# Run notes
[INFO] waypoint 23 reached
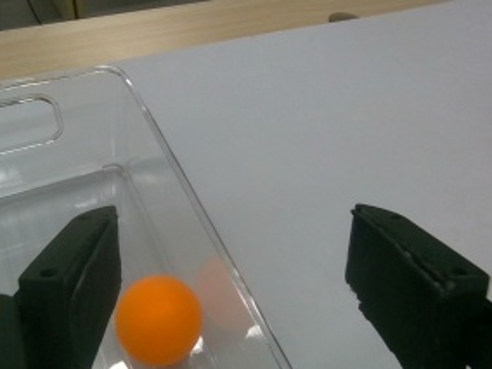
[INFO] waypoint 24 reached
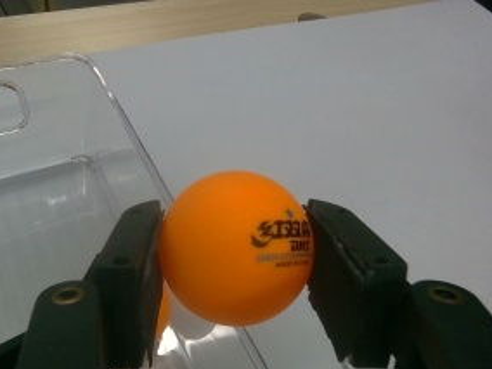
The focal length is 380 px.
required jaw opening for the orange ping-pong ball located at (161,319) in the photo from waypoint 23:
3.8 centimeters
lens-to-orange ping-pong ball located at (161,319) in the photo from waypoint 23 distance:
16.3 centimeters
